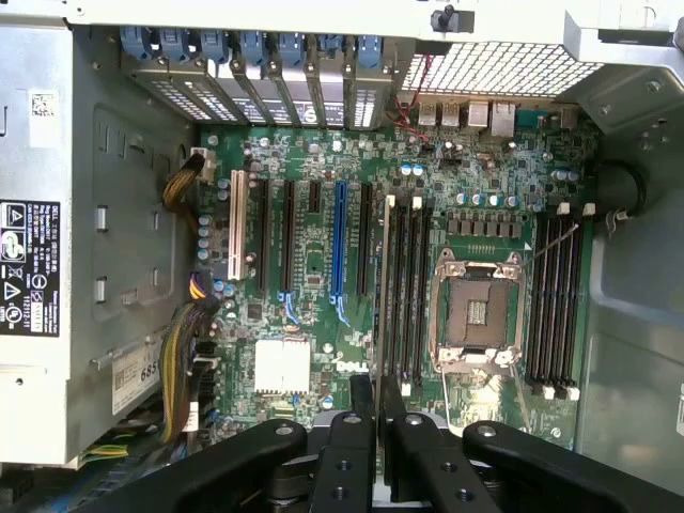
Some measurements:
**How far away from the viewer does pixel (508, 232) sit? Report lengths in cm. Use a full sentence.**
Pixel (508, 232) lies at roughly 33.5 centimeters from the camera.

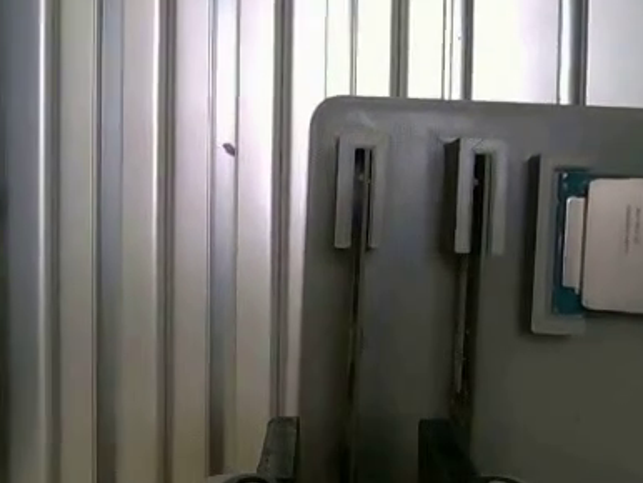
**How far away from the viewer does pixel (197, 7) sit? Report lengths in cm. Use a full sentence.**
Pixel (197, 7) lies at roughly 22.6 centimeters from the camera.

